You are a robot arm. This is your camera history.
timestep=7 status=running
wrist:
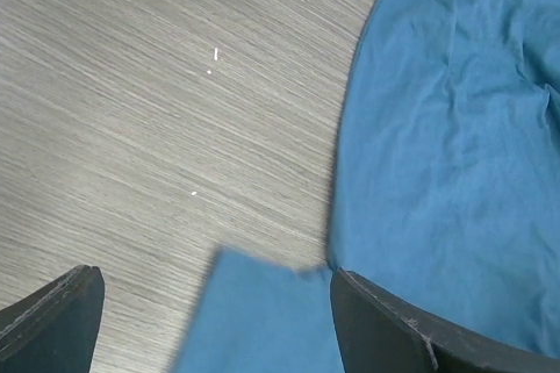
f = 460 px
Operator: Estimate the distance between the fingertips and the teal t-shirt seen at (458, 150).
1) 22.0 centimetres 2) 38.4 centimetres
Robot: 2
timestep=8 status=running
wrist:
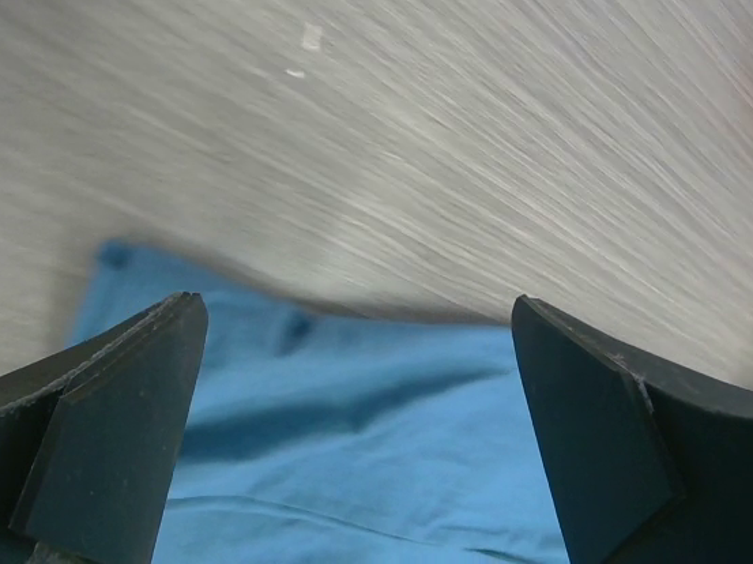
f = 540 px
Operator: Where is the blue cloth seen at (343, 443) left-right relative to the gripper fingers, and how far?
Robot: left 1.0 centimetres
